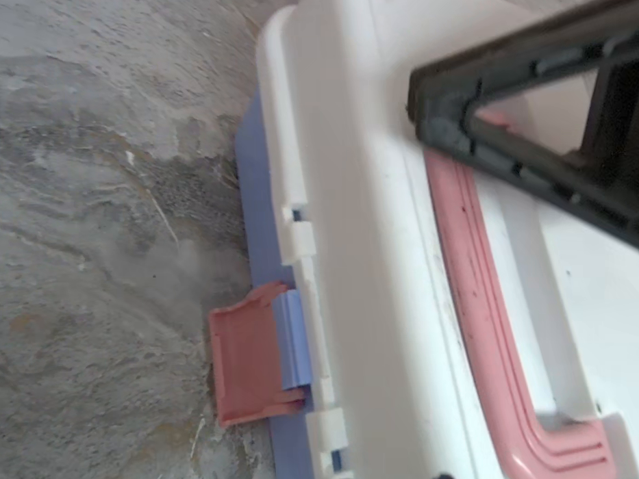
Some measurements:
> Depth of the pink handle at (491, 342) from the viewer?
13 centimetres
> Depth of the surface at (237, 404) from the viewer?
20 centimetres
> Depth of the pink latch at (248, 363) from the viewer?
20 centimetres
> Depth of the surface at (109, 444) from the viewer?
20 centimetres
> Depth of the surface at (425, 30) from the viewer?
16 centimetres
